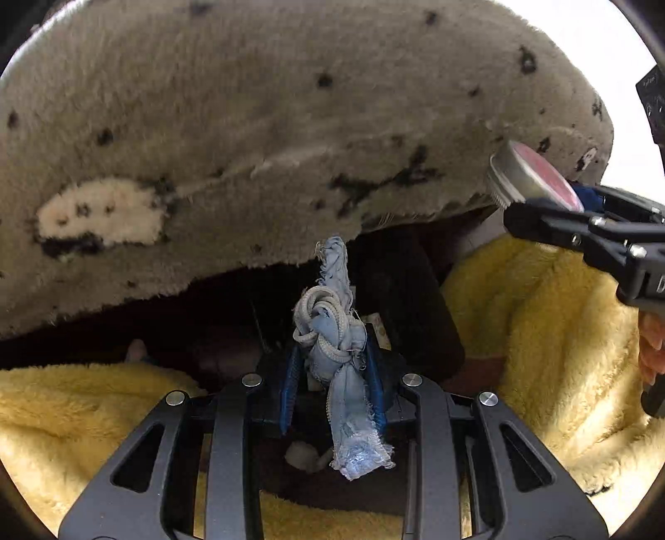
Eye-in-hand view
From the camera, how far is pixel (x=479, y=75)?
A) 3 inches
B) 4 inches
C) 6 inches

B

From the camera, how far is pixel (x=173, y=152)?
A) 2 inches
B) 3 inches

B

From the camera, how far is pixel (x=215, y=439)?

2 inches

